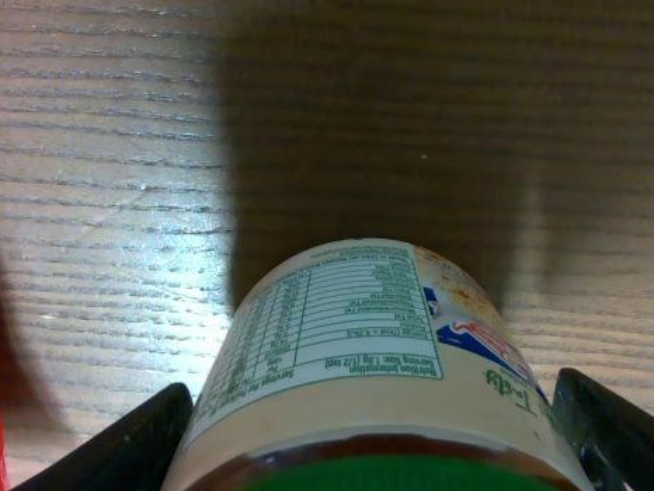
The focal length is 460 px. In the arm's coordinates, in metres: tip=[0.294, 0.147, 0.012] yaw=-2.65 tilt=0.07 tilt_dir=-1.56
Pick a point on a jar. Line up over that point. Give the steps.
Jar: pixel (372, 404)
Going straight down, the gripper lands at: (360, 352)
Offset right in the picture ≈ 0.002 m
Offset up in the picture ≈ 0.026 m, ignoring height (the point only appears below the landing spot because of the viewpoint)
Picture right, in the arm's axes = (cos(yaw), sin(yaw)) = (cos(-2.65), sin(-2.65)) = (-0.882, -0.472)
Picture up, in the arm's axes = (-sin(yaw), cos(yaw)) = (0.472, -0.882)
Move = offset right × picture right + offset up × picture up = 0.002 × (-0.882, -0.472) + 0.026 × (0.472, -0.882) = (0.011, -0.024) m
New position = tip + move = (0.294, 0.147) + (0.011, -0.024) = (0.305, 0.123) m
Distance to move = √(0.011² + (-0.024)²) = 0.026 m
Lined up before moving (within 0.02 m)? 0.026 ≥ 0.02, so no
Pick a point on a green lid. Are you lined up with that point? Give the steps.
Green lid: pixel (369, 479)
Going straight down, the gripper lands at: (360, 352)
Offset right in the picture ≈ 0.001 m
Offset up in the picture ≈ 0.022 m, ignoring height (the point only appears below the landing spot because of the viewpoint)
Picture right, in the arm's axes = (cos(yaw), sin(yaw)) = (cos(-2.65), sin(-2.65)) = (-0.882, -0.472)
Picture up, in the arm's axes = (-sin(yaw), cos(yaw)) = (0.472, -0.882)
Move = offset right × picture right + offset up × picture up = 0.001 × (-0.882, -0.472) + 0.022 × (0.472, -0.882) = (0.010, -0.020) m
New position = tip + move = (0.294, 0.147) + (0.010, -0.020) = (0.304, 0.127) m
Distance to move = √(0.010² + (-0.020)²) = 0.022 m
Lined up (within 0.02 m)? 0.022 ≥ 0.02, so no
